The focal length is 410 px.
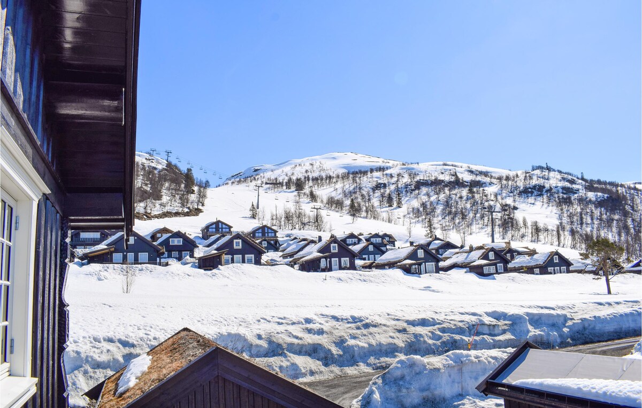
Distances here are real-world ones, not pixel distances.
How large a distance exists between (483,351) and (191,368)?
15.2m

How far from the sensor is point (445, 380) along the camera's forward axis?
1620 centimetres

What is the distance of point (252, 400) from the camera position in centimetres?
579

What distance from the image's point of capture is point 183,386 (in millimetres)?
5543

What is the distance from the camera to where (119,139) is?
488 cm

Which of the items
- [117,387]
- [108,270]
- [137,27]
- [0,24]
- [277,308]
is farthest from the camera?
[108,270]

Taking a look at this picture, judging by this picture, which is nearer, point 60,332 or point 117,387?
point 60,332

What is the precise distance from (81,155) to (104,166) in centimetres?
34

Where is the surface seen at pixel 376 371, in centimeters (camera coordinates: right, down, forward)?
(289, 865, 2141)

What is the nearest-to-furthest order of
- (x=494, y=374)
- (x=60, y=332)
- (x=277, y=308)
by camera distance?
(x=60, y=332), (x=494, y=374), (x=277, y=308)

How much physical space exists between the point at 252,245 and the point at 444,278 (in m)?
25.5

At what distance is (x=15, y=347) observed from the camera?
326cm

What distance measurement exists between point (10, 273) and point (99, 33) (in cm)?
207

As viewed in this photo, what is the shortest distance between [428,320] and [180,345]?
70.2 feet

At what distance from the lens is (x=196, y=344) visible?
7594 mm

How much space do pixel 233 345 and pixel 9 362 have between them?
19.0 meters

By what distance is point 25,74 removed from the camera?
3.32 m

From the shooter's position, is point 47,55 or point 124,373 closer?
point 47,55

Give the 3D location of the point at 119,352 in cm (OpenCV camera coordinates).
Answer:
(-900, 665, 1852)

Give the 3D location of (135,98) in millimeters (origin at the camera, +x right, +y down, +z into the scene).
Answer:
(-1717, -973, 3826)

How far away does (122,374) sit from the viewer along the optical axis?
7629 mm

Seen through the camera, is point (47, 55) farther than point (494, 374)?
No

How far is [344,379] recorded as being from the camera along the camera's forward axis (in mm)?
19922
